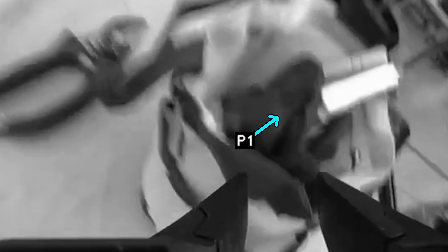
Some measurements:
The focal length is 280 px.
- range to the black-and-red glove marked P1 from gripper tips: 55 millimetres.
